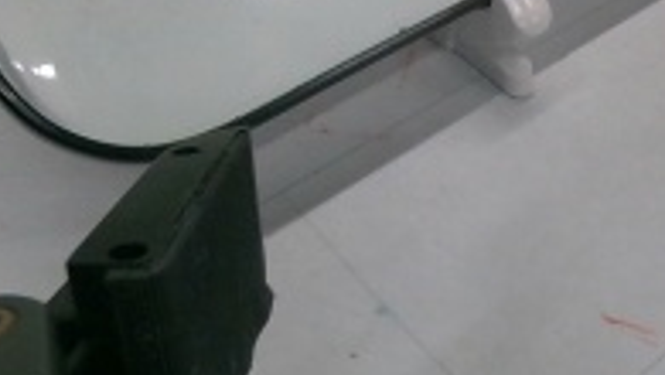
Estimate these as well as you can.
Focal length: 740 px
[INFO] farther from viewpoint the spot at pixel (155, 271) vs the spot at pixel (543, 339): The spot at pixel (543, 339)
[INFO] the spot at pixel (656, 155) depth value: 19.2 centimetres
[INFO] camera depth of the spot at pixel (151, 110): 15.9 centimetres
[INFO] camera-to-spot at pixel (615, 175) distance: 18.8 centimetres
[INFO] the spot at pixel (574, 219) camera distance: 18.0 centimetres
